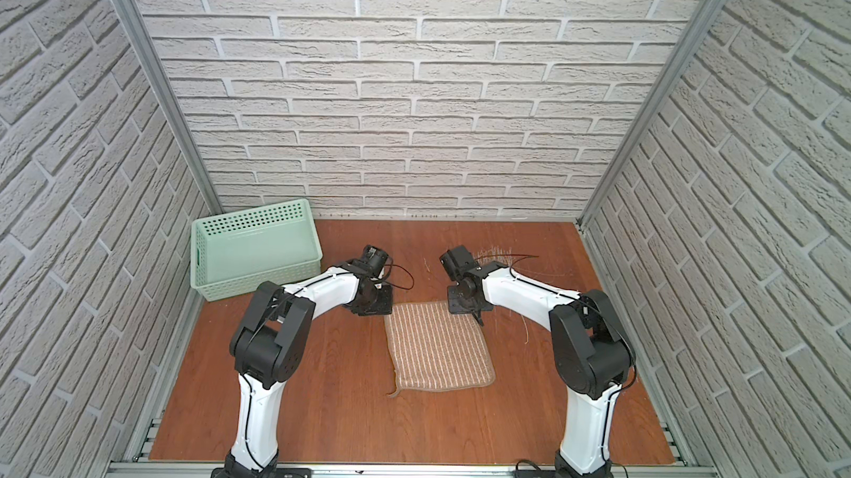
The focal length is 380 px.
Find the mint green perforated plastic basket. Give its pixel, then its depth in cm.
(227, 254), 115.8 cm
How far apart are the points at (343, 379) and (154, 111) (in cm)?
78.6
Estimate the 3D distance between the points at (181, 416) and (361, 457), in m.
0.412
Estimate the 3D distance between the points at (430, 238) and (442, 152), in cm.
26.3
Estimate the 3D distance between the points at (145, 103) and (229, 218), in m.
0.361
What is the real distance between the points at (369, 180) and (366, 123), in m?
0.188
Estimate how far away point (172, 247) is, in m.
0.997
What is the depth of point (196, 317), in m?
1.023
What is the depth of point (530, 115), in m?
0.998
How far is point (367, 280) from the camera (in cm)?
76.9
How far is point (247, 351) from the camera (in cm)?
55.2
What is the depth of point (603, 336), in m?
0.561
